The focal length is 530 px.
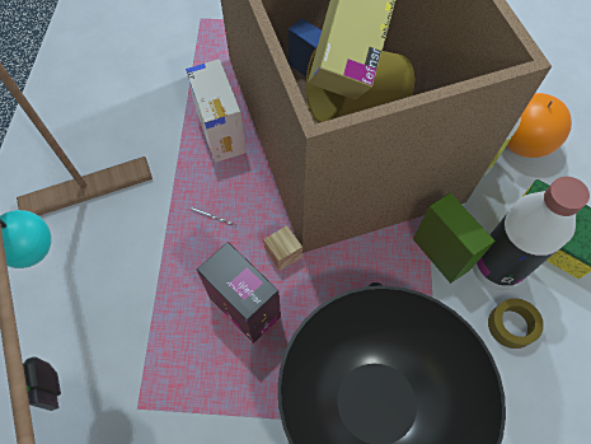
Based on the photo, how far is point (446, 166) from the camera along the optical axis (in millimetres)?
518

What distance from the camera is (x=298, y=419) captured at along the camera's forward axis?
0.479m

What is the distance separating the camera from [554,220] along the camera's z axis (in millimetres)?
453

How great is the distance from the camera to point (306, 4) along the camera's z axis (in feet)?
2.199

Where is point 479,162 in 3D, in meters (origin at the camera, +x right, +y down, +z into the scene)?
(0.182, -0.058, 0.536)

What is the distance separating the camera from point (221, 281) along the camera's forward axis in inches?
18.98

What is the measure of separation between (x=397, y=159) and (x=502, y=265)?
6.26 inches

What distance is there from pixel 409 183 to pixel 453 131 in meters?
0.078

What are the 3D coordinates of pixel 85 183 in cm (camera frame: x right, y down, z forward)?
(-25.0, -4.5, 61.4)

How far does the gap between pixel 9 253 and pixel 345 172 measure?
270 millimetres

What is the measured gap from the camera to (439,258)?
1.867 feet

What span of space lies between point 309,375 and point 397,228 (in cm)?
20.0

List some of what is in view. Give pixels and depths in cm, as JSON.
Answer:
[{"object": "ball", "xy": [24, 238], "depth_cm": 33.2}, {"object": "block", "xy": [282, 248], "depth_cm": 56.2}, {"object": "bowl", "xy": [392, 401], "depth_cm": 51.8}]

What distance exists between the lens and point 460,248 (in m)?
0.519

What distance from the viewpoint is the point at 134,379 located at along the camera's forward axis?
529mm
